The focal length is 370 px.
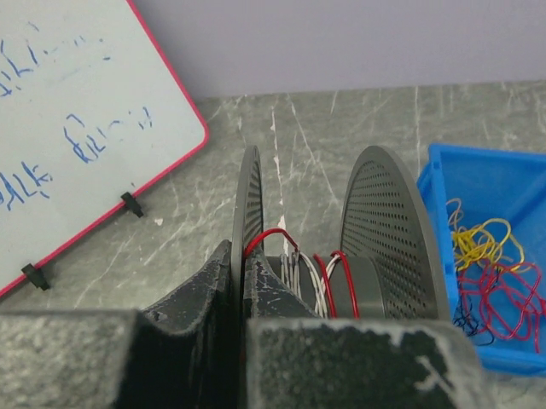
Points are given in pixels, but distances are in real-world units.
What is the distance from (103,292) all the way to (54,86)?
10.57 inches

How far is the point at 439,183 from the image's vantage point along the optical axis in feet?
1.401

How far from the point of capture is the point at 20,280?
44.9 centimetres

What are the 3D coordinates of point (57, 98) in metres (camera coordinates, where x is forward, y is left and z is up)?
(0.449, 0.271, 0.133)

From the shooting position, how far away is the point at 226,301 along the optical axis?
0.317 ft

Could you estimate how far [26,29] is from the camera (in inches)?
16.61

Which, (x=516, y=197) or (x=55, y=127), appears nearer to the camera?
(x=55, y=127)

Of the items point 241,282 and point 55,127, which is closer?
point 241,282

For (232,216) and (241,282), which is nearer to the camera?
(241,282)

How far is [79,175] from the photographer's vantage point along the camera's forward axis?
1.556 feet

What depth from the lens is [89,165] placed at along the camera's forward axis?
479 mm

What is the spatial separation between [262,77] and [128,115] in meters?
0.267

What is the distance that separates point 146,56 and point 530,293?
573 millimetres

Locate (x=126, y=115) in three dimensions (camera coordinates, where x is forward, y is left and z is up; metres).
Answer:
(0.498, 0.201, 0.123)

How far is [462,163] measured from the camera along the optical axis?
464 millimetres

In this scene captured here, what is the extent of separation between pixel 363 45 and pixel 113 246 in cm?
51.4

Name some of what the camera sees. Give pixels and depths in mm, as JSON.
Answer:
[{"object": "spool", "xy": [386, 231], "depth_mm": 164}, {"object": "hub", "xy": [365, 285], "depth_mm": 169}, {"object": "blue bin", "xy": [528, 204], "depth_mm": 482}]

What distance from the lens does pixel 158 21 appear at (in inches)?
22.40
